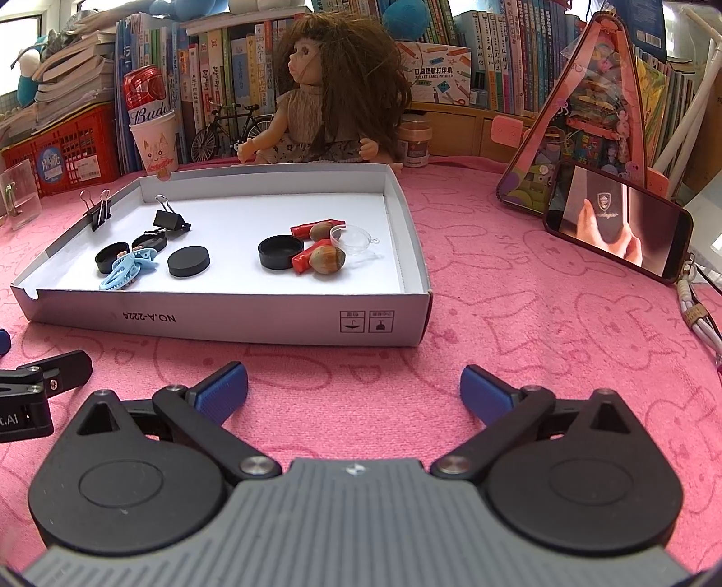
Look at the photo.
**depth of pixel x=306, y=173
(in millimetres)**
340

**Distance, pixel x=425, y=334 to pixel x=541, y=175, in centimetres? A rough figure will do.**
25

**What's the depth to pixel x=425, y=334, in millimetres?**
186

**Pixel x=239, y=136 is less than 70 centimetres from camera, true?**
Yes.

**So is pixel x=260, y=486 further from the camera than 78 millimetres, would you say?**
No.

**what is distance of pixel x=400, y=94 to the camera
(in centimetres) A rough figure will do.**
36

